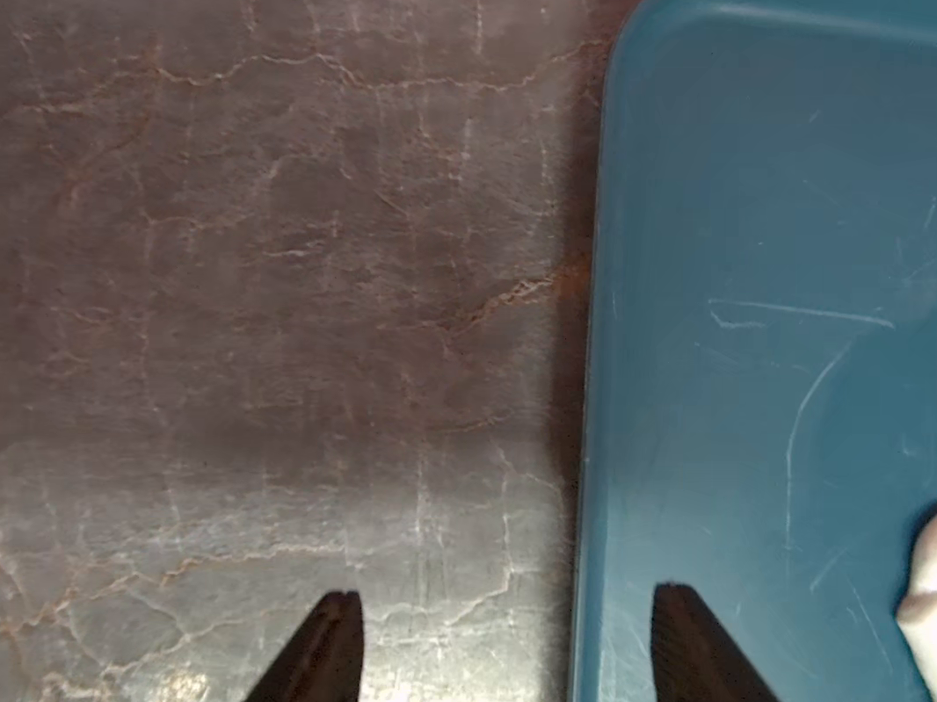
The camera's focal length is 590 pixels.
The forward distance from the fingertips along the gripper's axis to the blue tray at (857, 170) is 9 centimetres.
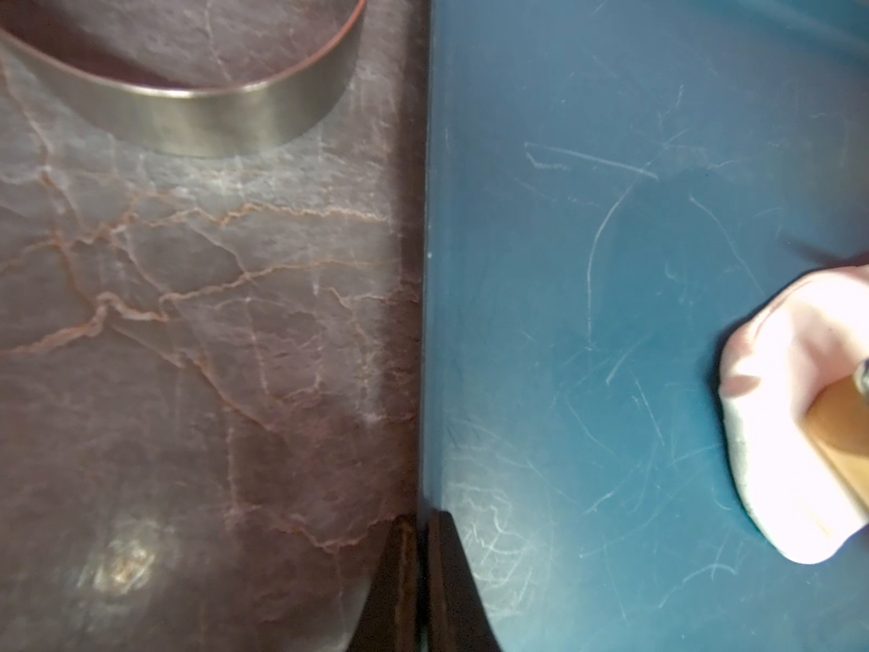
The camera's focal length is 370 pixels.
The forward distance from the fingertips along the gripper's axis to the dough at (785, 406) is 3 centimetres.
